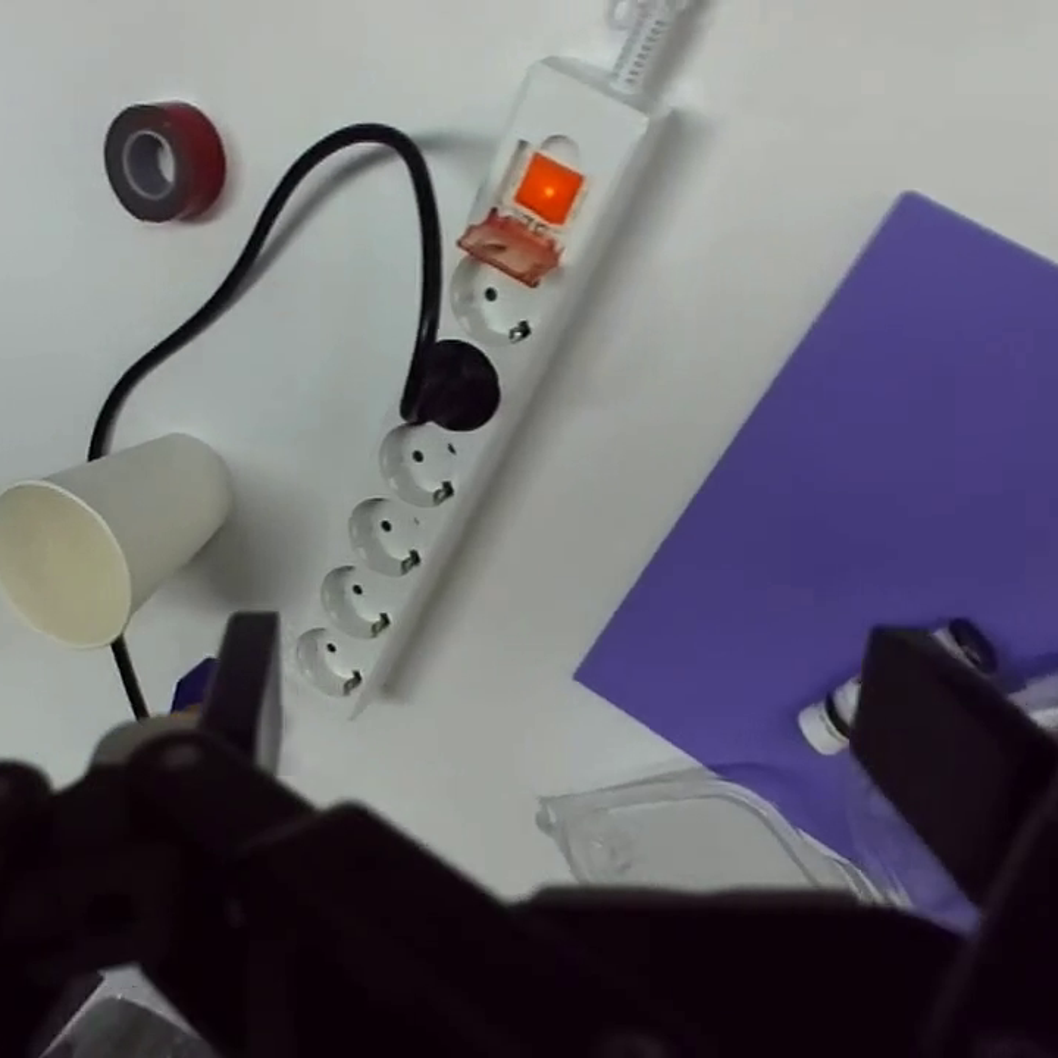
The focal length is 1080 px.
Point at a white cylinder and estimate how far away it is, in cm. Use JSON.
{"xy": [103, 526], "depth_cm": 48.8}
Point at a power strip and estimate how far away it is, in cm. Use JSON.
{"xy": [585, 127], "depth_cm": 38.8}
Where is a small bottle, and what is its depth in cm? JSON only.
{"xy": [828, 717], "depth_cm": 45.6}
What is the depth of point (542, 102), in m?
0.391
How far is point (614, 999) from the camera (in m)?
0.073
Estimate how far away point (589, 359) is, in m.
0.464
